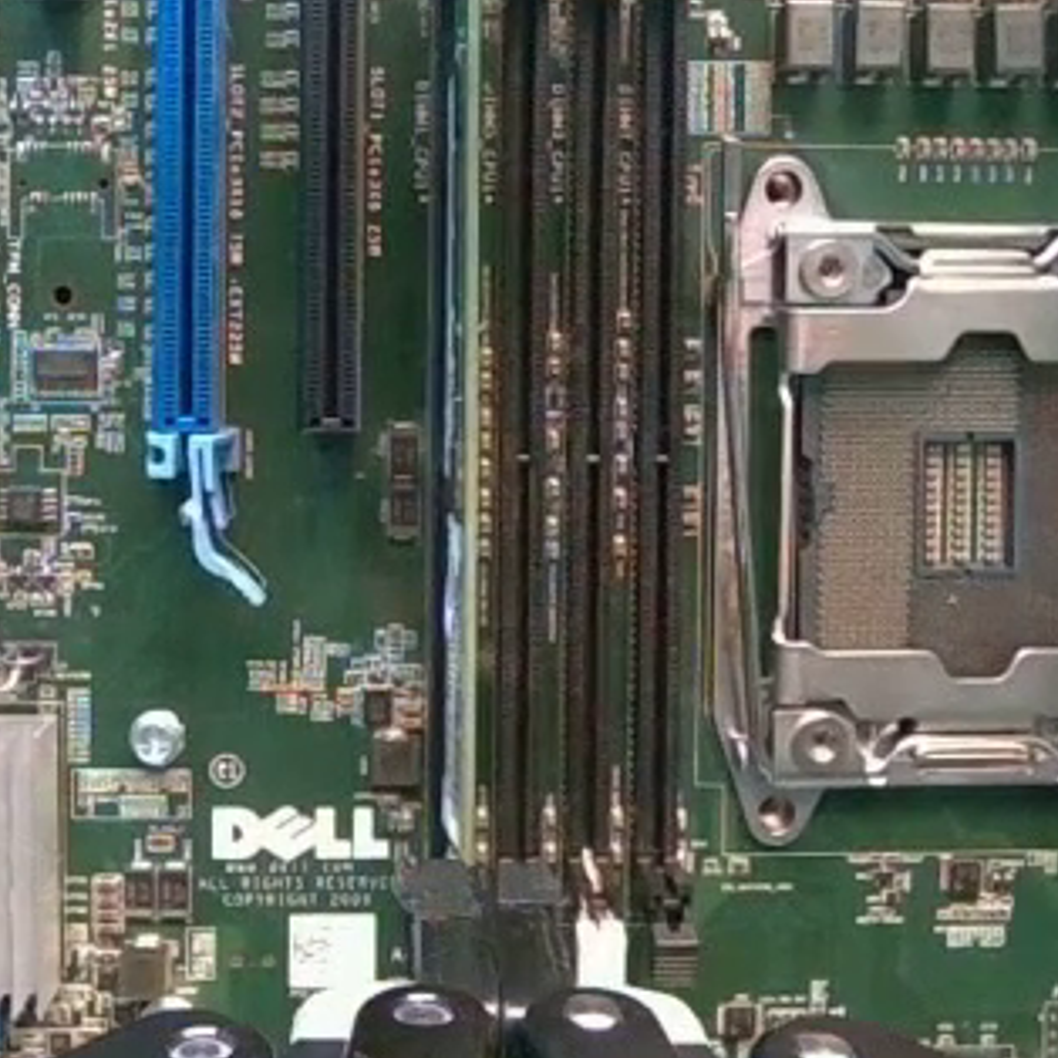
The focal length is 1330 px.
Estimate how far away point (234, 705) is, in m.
0.20
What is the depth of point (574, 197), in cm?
19.7
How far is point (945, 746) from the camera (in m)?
0.20
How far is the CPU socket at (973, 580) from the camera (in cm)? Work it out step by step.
Real span ≈ 8.3 cm
Opposite edges: (973, 227), (973, 783)
Span in the image = 783 - 227 = 556 px
Distance = focal length * real span / span in the image = 1330 * 8.3 / 556 = 19.9 cm
